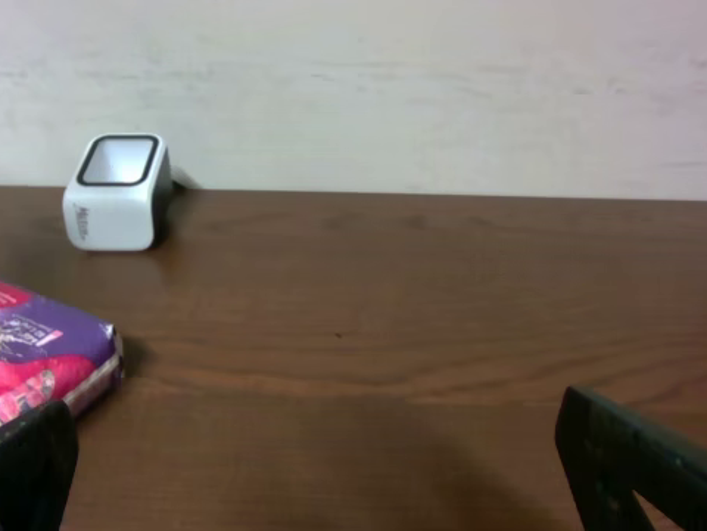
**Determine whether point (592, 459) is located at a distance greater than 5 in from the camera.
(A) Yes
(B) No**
B

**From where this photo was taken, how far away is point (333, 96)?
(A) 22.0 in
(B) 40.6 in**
A

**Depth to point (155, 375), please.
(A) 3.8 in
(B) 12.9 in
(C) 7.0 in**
B

